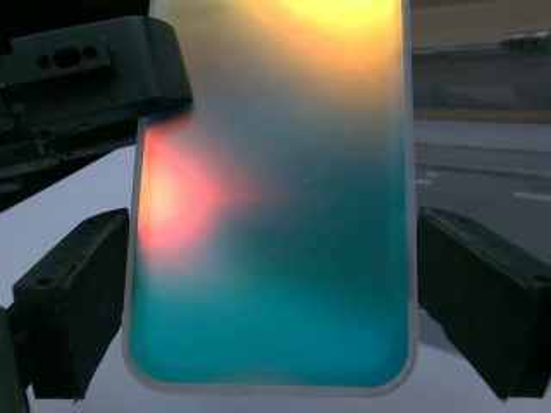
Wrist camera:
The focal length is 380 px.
**Question:** camera distance: the point at <188, 31> less than the point at <441, 166>?
**Answer:** yes

**Question:** camera distance: the point at <193, 396> less than the point at <376, 49>?
**Answer:** no

**Question:** camera distance: the point at <130, 183> less than the point at <328, 200>?
**Answer:** no

